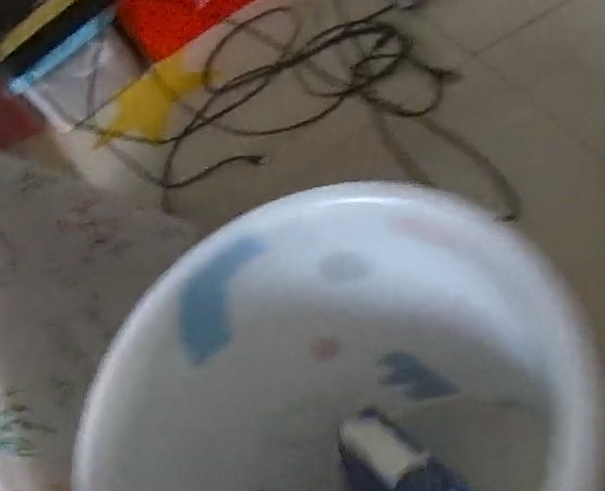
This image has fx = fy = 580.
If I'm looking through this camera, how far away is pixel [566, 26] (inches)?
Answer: 25.0
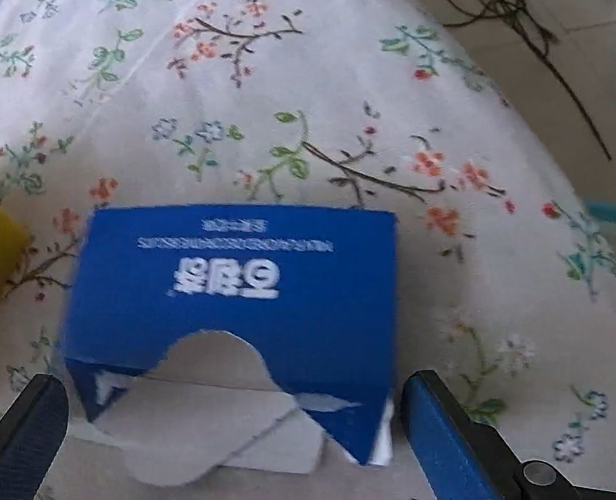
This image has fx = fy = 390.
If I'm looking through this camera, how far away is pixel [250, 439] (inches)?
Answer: 4.0
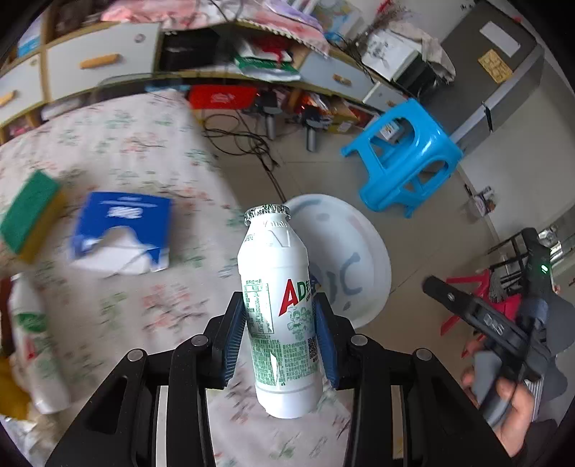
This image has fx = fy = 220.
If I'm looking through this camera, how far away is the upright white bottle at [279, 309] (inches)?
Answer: 3.8
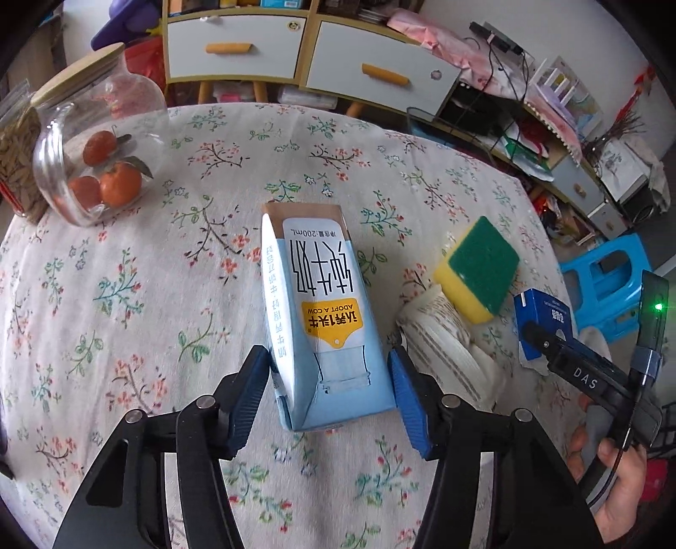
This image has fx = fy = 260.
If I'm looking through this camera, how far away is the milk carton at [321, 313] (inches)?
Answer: 4.2
